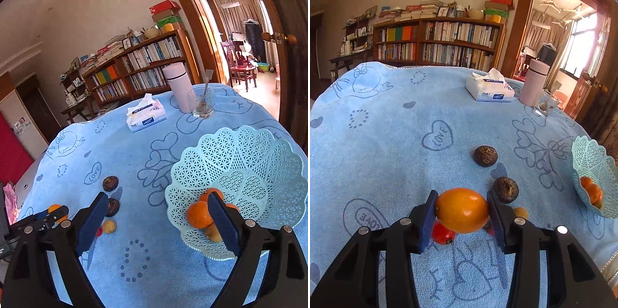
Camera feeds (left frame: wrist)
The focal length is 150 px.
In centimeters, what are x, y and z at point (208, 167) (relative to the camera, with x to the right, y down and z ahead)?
(9.9, 2.6, 25.2)

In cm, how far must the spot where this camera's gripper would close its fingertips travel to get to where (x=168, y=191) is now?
8.7

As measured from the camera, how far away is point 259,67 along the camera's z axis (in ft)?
8.327

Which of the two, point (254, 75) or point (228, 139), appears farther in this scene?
point (254, 75)

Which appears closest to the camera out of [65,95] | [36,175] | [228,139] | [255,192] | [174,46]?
[255,192]

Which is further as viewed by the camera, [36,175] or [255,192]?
[36,175]

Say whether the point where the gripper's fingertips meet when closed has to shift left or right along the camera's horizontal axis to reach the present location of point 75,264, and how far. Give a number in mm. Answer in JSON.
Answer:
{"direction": "left", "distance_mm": 39}

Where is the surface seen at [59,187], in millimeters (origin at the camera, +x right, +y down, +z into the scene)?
(-314, 110, 404)

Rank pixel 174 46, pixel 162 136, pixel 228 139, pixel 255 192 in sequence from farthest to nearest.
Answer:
1. pixel 174 46
2. pixel 162 136
3. pixel 228 139
4. pixel 255 192

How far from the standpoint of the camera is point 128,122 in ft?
1.487

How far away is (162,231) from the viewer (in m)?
0.214

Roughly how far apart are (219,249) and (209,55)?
4.810 ft

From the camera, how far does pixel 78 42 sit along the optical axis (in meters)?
1.584

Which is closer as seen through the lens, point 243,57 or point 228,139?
point 228,139

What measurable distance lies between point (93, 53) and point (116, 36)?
0.700m

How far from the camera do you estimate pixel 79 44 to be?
5.288ft

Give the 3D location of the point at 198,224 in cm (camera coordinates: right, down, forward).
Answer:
(5.7, 9.1, 16.7)

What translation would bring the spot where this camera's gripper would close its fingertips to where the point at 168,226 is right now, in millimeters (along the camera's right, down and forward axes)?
(20, 80, 87)

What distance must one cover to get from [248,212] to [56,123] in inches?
197.77

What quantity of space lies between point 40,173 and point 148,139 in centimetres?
44.2

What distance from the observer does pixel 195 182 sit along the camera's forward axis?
9.53 inches

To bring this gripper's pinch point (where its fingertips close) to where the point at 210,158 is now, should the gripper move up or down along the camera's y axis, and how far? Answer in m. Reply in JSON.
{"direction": "up", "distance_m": 0.029}

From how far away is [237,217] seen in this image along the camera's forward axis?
0.074 meters

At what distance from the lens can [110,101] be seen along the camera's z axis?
208.4 cm

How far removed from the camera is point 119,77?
1.602m

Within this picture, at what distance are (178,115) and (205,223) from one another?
36.0 centimetres

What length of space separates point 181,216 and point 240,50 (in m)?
3.206
